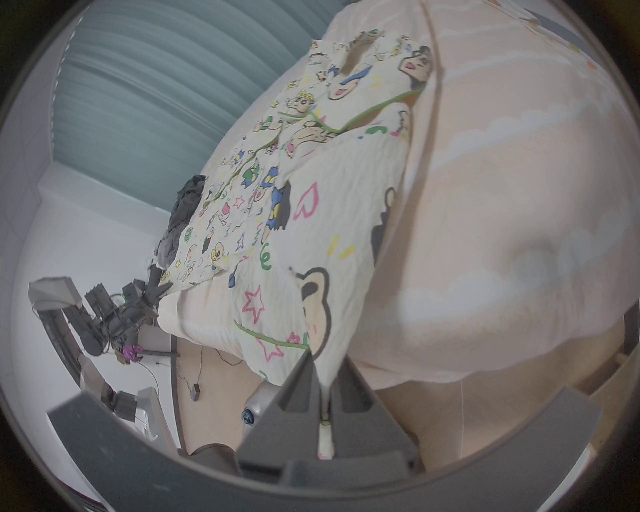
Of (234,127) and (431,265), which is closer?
(431,265)

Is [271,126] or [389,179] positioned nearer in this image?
[389,179]

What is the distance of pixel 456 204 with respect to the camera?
0.07 m

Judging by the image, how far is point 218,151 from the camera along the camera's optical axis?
2.904 ft

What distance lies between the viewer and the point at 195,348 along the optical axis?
4.405ft

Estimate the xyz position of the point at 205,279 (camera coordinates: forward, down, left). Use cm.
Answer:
(25.5, 3.8, 18.9)

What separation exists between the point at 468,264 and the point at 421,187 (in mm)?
45

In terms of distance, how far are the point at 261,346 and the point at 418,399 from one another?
478mm

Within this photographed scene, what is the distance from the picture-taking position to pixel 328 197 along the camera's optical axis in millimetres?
81

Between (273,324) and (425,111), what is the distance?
180mm

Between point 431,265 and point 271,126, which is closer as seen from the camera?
point 431,265

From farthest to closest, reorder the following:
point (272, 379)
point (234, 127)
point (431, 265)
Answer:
point (234, 127)
point (272, 379)
point (431, 265)

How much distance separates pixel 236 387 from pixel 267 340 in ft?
3.63

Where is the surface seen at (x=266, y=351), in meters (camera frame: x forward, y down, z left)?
(0.110, 0.067, 0.037)

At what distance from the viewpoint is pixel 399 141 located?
0.08 meters

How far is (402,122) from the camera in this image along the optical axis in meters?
0.08

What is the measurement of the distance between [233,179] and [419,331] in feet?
1.22

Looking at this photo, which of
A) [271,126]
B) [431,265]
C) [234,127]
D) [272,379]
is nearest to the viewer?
[431,265]

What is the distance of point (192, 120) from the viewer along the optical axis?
1116mm

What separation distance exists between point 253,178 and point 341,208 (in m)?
0.21

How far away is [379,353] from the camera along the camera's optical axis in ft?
0.28

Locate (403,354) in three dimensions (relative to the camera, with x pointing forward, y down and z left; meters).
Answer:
(0.077, 0.050, -0.044)

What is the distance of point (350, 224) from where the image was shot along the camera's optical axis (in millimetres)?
76
